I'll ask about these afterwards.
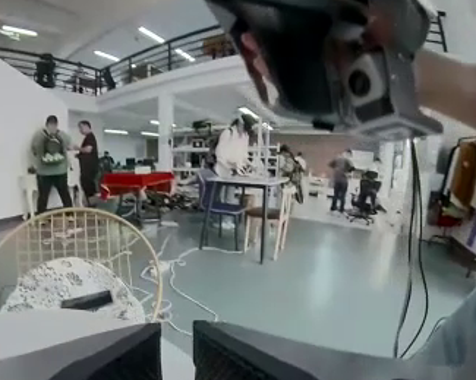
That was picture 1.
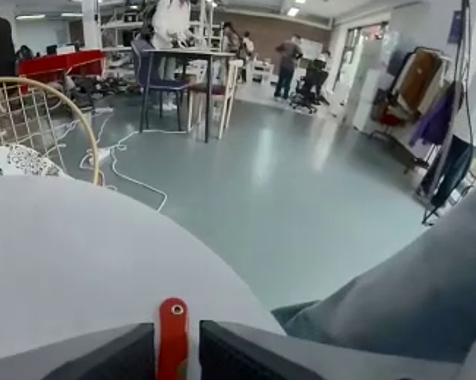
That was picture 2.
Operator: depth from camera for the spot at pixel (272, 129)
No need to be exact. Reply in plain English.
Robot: 273 centimeters, roughly.
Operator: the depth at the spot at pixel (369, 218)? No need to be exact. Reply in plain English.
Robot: Looks like 159 centimeters.
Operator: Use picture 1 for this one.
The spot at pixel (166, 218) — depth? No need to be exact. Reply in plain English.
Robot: Depth: 325 centimeters.
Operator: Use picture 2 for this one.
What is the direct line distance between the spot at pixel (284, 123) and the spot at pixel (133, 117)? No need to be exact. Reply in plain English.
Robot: About 193 centimeters apart.
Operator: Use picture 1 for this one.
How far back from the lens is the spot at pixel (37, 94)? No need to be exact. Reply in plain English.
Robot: Around 246 centimeters.
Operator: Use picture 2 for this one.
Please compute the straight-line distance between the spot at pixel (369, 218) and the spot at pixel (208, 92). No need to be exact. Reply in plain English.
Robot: Best guess: 155 centimeters.
